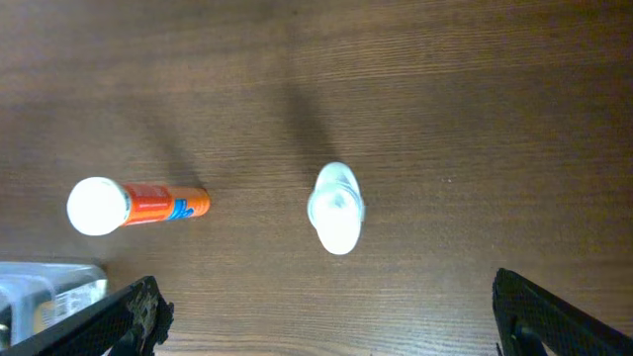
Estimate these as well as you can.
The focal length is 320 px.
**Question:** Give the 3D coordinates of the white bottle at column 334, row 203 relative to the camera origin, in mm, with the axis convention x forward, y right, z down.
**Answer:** (177, 12, 14)

